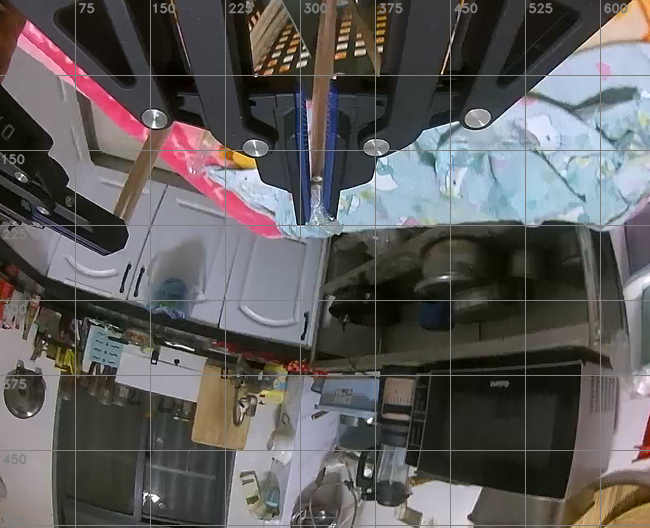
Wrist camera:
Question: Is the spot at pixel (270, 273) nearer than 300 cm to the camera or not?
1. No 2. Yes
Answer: 2

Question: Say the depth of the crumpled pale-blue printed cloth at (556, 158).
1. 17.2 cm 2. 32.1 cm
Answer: 2

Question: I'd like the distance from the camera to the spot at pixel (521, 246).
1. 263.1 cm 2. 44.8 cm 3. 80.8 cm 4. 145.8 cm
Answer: 3

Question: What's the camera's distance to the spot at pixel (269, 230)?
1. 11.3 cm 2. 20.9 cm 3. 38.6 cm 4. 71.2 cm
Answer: 4

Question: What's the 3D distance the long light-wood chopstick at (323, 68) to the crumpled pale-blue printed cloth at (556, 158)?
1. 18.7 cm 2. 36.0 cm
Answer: 2

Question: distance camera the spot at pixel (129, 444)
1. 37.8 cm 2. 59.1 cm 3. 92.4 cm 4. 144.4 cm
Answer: 4

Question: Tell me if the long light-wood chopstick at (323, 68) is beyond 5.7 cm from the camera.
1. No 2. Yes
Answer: 2

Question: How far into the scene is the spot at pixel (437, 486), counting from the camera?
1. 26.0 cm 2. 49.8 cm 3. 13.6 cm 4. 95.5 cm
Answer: 4

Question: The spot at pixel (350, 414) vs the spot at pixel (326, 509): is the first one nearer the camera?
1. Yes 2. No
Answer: 1

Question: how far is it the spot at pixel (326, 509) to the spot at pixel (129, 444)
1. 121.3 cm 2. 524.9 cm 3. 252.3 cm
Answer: 1

